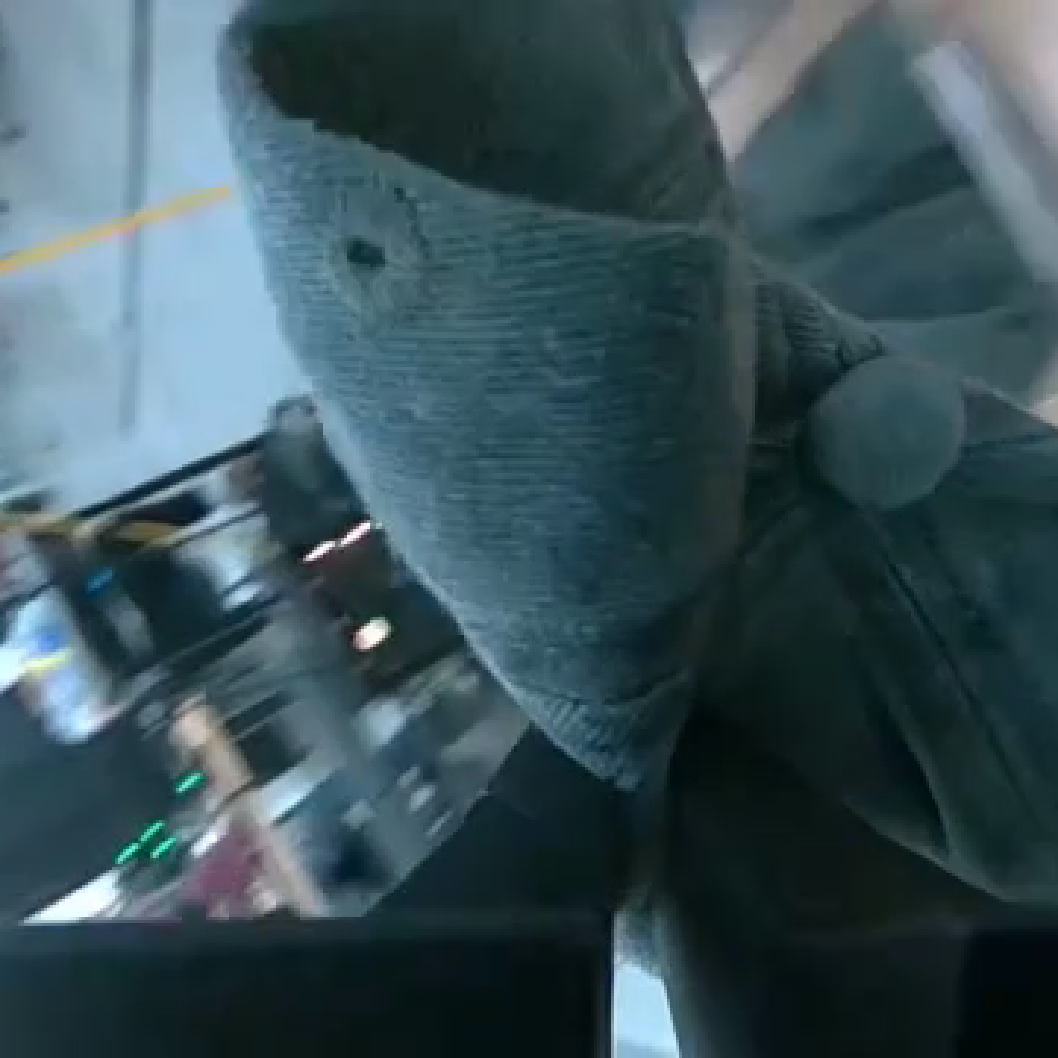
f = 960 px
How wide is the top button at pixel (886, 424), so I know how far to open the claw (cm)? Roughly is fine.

2 cm

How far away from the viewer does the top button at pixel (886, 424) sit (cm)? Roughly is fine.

11 cm

